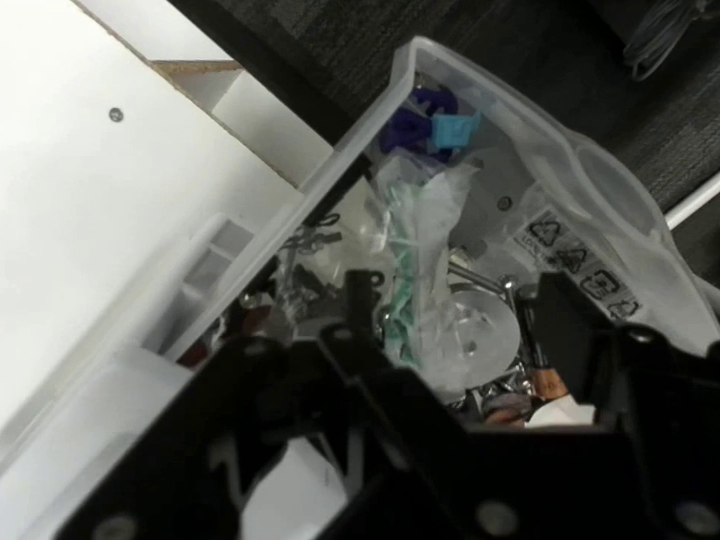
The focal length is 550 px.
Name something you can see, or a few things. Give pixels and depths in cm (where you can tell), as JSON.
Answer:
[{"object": "light-blue clip", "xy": [454, 130], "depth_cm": 19.3}, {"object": "clear disc", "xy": [492, 331]}, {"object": "crumpled clear plastic bag", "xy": [444, 206]}]

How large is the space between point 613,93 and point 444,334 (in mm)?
1036

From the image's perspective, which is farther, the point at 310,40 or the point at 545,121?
the point at 310,40

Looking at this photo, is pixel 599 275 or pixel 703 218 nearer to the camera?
pixel 599 275

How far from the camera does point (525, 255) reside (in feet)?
0.72

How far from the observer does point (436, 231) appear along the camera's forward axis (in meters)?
0.21

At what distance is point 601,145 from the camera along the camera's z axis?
1.11 m

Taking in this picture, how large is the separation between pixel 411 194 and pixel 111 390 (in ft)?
0.40

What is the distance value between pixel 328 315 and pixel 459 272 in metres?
0.05

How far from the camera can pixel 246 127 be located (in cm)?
59.6

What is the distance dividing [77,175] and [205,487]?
11.14 inches

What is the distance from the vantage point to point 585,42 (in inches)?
41.00

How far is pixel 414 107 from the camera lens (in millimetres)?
193

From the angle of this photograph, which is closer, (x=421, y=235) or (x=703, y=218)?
(x=421, y=235)

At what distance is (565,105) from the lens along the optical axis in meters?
1.08

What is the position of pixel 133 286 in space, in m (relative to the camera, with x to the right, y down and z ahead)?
(-0.140, 0.010, 0.338)

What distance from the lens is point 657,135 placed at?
43.66 inches

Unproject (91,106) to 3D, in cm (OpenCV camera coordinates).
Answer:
(-14.7, -8.9, 30.0)
